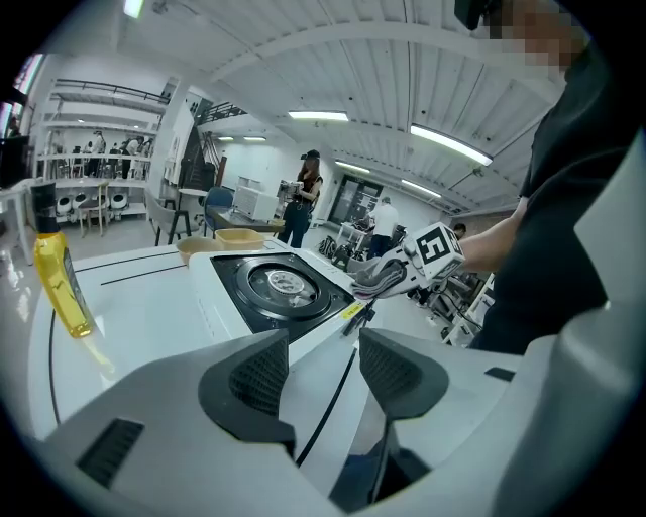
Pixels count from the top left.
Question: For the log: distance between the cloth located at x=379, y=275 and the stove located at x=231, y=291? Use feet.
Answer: 0.9 feet

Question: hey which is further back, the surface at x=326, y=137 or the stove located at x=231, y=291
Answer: The surface at x=326, y=137

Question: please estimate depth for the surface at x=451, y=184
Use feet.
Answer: 11.2 feet

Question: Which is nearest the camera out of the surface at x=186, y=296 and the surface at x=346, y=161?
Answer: The surface at x=186, y=296

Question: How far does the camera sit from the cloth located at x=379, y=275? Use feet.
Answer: 1.0 feet

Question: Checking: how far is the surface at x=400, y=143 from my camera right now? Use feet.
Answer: 9.2 feet

